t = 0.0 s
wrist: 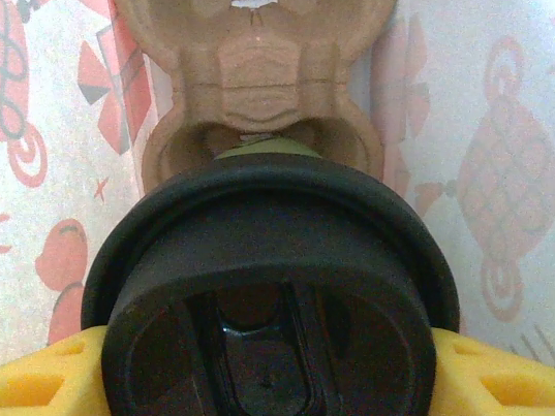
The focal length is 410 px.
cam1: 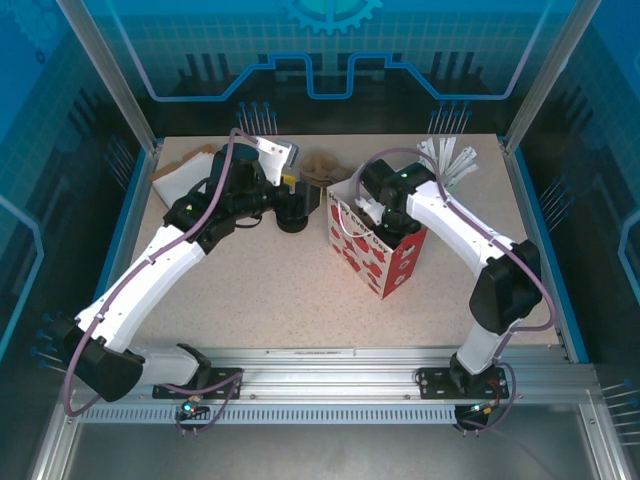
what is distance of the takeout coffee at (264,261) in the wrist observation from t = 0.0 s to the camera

0.06 m, roughly.

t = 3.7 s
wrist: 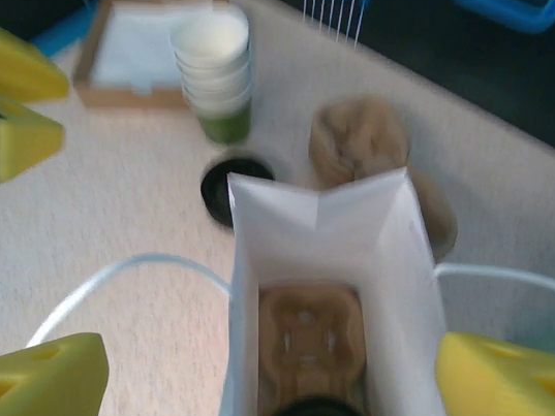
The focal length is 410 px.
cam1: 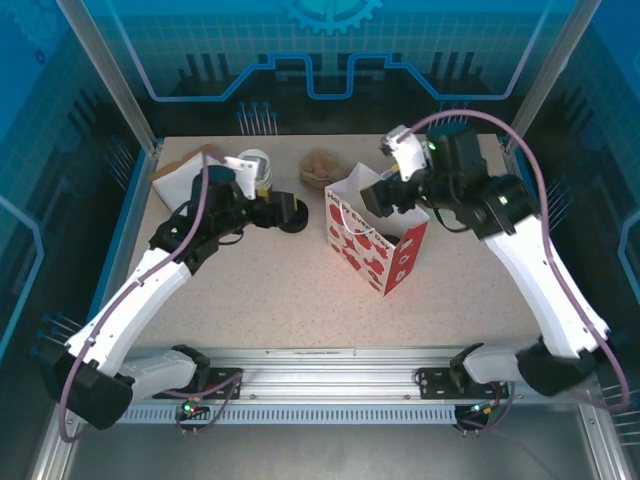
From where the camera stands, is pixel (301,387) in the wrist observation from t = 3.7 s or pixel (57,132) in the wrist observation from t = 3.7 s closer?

Pixel (57,132) in the wrist observation from t = 3.7 s is nearer the lens.

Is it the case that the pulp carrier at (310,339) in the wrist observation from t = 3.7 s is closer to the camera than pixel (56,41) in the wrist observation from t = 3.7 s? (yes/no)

yes

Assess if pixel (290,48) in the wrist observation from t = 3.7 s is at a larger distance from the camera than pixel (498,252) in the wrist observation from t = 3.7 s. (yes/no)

yes

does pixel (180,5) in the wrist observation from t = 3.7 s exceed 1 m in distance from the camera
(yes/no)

no

